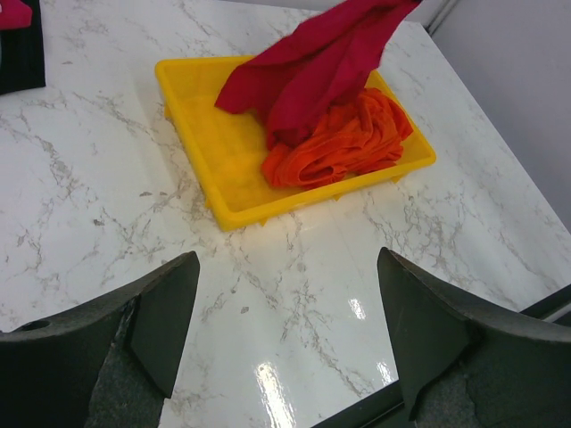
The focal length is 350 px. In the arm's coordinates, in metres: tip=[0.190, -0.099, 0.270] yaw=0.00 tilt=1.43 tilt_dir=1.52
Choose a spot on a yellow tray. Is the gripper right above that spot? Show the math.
Yellow tray: pixel (225, 144)
Going straight down, the gripper lands at: (205, 355)
Offset right in the image ~ -0.007 m (as if seen from straight overhead; perspective puts the point's pixel right of the landing spot)
Offset up in the image ~ 0.280 m
Image right, in the arm's axes = (cos(yaw), sin(yaw)) = (cos(0.00), sin(0.00)) = (1.000, 0.000)
Image up, in the arm's axes = (-sin(yaw), cos(yaw)) = (0.000, 1.000)
Move = offset right * image right + offset up * image up = -0.007 * (1.000, 0.000) + 0.280 * (0.000, 1.000) = (-0.007, 0.280) m
Goal = tip + move = (0.190, -0.099) + (-0.007, 0.280) = (0.183, 0.181) m
Distance to move = sqrt((-0.007)**2 + 0.280**2) = 0.280 m
Lined up (within 0.02 m)? 0.280 >= 0.02, so no
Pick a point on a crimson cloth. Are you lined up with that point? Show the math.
Crimson cloth: pixel (319, 66)
Going straight down, the gripper lands at: (205, 355)
Offset right in the image ~ 0.081 m
Offset up in the image ~ 0.315 m
Image right, in the arm's axes = (cos(yaw), sin(yaw)) = (cos(0.00), sin(0.00)) = (1.000, 0.000)
Image up, in the arm's axes = (-sin(yaw), cos(yaw)) = (0.000, 1.000)
Move = offset right * image right + offset up * image up = 0.081 * (1.000, 0.000) + 0.315 * (0.000, 1.000) = (0.081, 0.315) m
Goal = tip + move = (0.190, -0.099) + (0.081, 0.315) = (0.271, 0.216) m
Distance to move = sqrt(0.081**2 + 0.315**2) = 0.325 m
Lined up (within 0.02 m)? 0.325 >= 0.02, so no
